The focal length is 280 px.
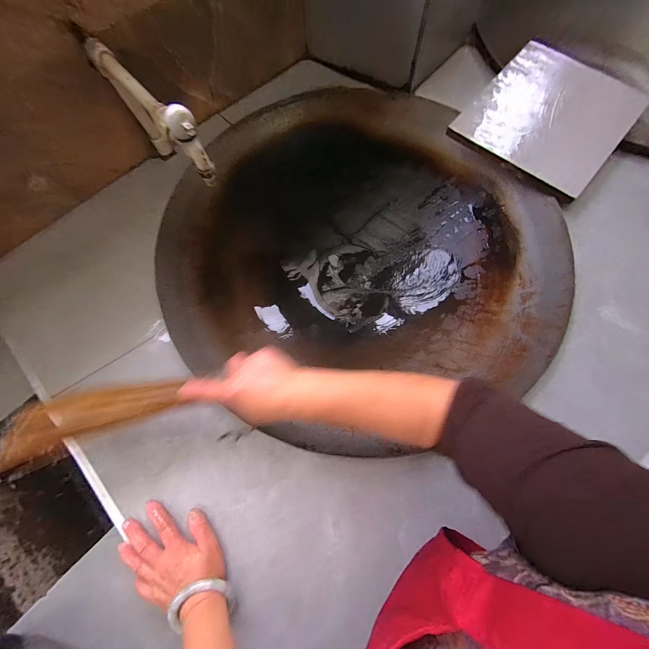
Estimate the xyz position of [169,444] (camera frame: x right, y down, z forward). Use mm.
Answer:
(-236, 183, 426)

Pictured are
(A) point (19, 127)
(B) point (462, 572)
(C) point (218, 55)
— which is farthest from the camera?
(C) point (218, 55)

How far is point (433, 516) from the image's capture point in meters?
0.387

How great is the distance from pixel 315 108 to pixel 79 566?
3.248 feet

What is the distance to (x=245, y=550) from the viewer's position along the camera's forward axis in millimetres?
393

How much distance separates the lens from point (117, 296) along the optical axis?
60.6cm

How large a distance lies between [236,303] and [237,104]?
0.474 m

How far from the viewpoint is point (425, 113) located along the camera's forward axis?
651mm

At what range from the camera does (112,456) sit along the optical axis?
1.392ft

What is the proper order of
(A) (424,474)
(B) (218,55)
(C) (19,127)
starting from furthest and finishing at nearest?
(B) (218,55) > (C) (19,127) > (A) (424,474)

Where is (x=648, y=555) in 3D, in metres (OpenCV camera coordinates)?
(0.189, 0.135, 0.163)

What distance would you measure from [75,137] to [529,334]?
0.892m

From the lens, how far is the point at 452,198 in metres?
0.683

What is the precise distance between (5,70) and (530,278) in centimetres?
91.9

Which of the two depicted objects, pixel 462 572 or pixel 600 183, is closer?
pixel 462 572

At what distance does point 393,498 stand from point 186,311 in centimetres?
46.1

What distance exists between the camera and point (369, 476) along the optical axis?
1.341 feet

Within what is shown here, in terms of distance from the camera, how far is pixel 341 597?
0.370m

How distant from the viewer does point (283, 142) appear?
672 millimetres

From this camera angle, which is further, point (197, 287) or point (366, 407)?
point (197, 287)

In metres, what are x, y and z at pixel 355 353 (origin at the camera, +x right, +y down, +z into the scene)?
(0.072, 0.067, 0.643)

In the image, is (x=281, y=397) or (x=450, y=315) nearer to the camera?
(x=281, y=397)

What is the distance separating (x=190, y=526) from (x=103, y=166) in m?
0.681
